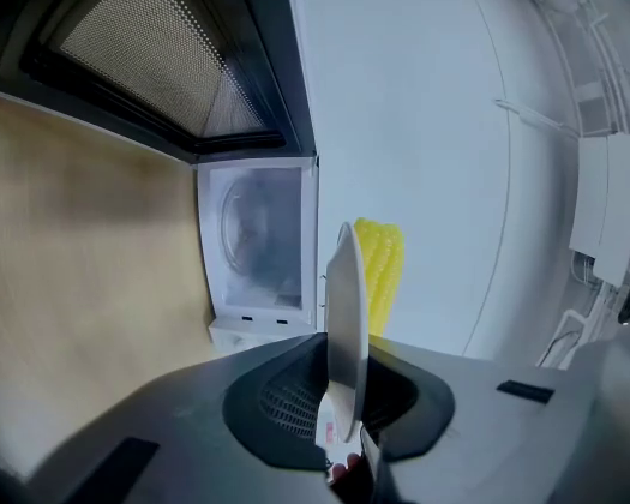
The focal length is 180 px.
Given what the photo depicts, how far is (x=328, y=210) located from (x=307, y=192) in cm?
53.8

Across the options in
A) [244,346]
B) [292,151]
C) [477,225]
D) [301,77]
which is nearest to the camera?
[301,77]

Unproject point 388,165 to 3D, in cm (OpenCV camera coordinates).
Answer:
(32.8, -39.4, 72.7)

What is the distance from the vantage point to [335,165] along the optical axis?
29.28 inches

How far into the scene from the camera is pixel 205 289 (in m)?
0.36

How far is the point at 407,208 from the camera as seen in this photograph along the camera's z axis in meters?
0.78

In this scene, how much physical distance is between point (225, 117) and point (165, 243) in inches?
8.43

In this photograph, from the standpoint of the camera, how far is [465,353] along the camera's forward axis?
1.06 metres

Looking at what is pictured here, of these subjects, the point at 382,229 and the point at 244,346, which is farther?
the point at 244,346

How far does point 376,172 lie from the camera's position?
2.433ft

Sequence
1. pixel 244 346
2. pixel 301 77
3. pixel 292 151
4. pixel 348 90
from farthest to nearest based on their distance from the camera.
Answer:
pixel 348 90 → pixel 244 346 → pixel 292 151 → pixel 301 77

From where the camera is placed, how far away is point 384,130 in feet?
2.23

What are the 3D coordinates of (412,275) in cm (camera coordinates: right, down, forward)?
(51.4, 12.9, 88.3)

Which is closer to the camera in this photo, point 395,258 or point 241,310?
point 395,258

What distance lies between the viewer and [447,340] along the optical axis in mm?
1018

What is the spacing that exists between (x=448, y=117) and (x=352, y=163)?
57.2 centimetres

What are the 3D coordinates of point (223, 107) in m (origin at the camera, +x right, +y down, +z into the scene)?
(-0.096, -0.146, 0.144)

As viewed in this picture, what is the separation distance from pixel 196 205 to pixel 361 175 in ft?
2.19

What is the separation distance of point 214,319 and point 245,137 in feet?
1.25

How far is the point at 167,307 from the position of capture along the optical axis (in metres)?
0.25

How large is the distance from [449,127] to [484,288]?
1.00 meters

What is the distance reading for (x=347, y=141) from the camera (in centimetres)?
70.8
